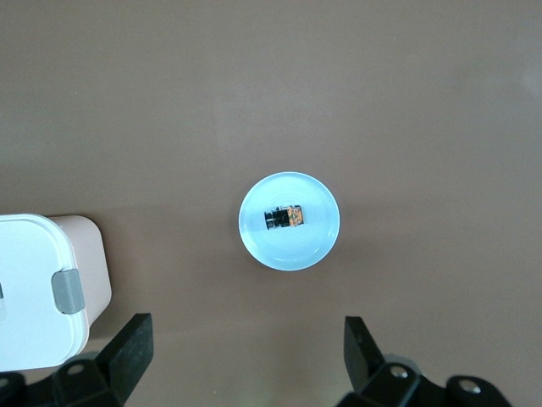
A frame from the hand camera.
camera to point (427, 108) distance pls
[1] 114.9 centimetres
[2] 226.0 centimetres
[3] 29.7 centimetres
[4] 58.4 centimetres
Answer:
4
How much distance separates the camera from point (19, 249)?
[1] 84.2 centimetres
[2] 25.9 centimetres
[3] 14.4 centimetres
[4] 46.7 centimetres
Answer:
4
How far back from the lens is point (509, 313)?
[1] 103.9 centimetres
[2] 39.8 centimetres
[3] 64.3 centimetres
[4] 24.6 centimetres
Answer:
3
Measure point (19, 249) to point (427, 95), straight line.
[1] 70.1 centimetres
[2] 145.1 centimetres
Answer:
1
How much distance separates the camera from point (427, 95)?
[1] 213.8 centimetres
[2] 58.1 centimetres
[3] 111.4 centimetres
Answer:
2
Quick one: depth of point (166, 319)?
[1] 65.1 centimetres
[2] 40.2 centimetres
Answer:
1
